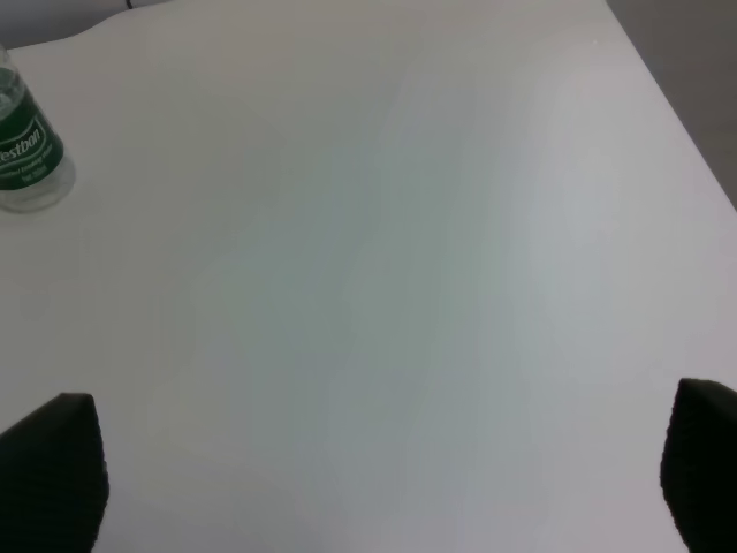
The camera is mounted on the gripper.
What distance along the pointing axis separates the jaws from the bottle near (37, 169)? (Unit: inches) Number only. 11.4
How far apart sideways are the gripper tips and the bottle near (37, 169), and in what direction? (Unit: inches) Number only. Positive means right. -7.0
